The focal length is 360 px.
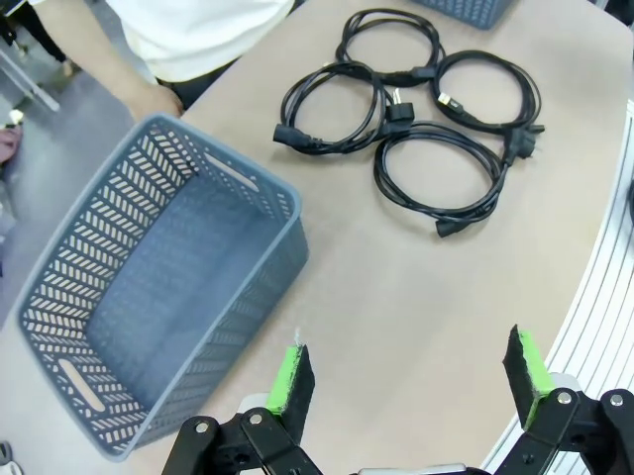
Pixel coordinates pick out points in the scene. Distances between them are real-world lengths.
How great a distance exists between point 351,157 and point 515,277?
0.819ft

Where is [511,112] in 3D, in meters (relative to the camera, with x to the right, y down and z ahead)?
(0.282, -0.189, 0.443)

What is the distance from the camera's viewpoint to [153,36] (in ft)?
1.661

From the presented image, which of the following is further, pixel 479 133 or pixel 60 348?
pixel 479 133

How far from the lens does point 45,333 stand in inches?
12.99

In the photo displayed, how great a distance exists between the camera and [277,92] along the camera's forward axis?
0.499m

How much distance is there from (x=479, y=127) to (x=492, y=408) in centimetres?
34.6

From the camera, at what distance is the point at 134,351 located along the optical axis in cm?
39.3

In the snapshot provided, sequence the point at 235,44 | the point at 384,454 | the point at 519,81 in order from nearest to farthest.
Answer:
the point at 384,454, the point at 519,81, the point at 235,44

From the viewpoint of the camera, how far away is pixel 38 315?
1.084ft

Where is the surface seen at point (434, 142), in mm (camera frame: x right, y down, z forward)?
(154, -132, 440)

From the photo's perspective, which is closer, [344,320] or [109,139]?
[344,320]

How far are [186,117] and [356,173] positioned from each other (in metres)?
0.281

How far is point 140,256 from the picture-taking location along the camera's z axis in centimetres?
43.3

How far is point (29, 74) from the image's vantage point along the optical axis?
2.114 metres

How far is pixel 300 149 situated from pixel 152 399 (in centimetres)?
36.0

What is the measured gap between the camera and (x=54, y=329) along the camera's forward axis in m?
0.354

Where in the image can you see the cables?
[401,111]
